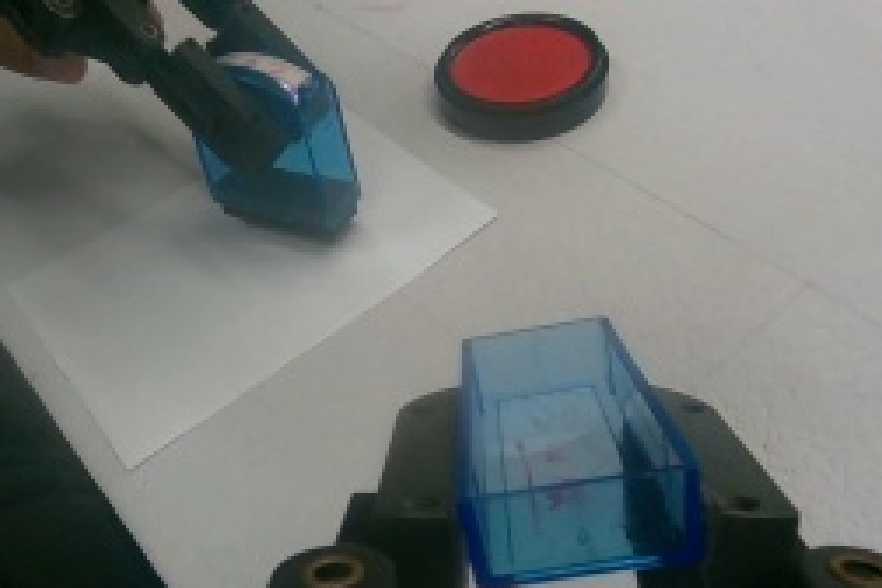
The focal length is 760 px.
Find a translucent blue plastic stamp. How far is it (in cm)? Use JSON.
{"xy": [299, 194], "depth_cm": 25.1}
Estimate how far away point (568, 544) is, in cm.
7.7
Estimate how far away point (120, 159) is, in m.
0.309
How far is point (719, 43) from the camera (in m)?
0.315
